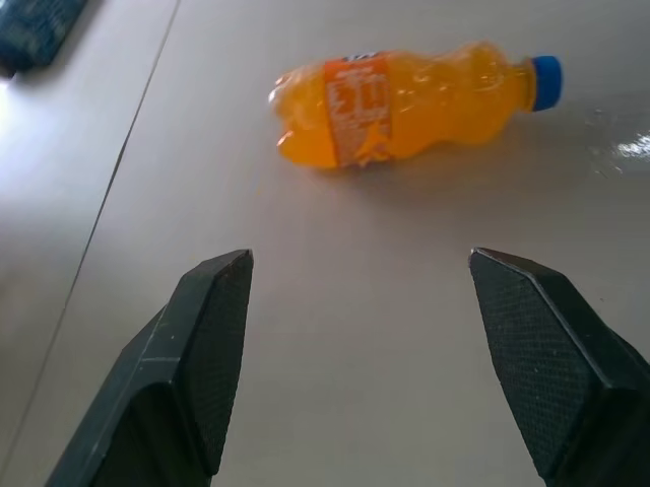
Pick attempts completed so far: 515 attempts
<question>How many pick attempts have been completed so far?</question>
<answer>515 attempts</answer>
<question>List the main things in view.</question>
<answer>Orange bottle, dark blue object, clear shiny item, gripper fingers</answer>
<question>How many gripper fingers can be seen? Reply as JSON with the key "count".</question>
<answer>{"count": 2}</answer>
<question>Between the bottle at pixel (407, 100) and pixel (135, 88), which is at greater depth?</question>
<answer>Pixel (135, 88) is further.</answer>
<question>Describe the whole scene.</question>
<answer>An orange plastic bottle with a blue cap lies on its side on a pale grey surface. Two dark gripper fingers reach in from the bottom, a blurry dark blue object sits at the top left, and something clear and shiny is at the right edge. A thin dark line runs across the surface on the left.</answer>
